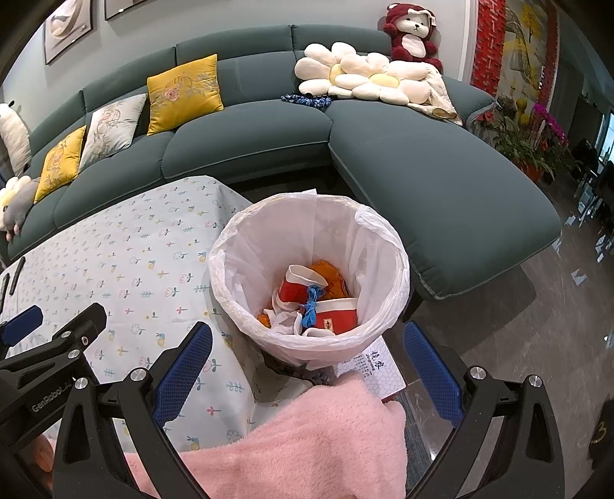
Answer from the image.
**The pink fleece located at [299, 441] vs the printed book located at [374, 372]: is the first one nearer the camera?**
Yes.

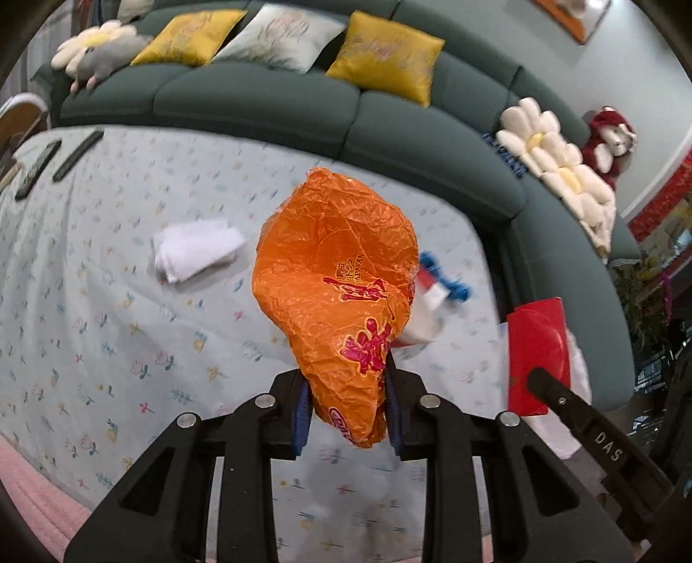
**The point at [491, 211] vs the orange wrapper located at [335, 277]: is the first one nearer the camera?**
No.

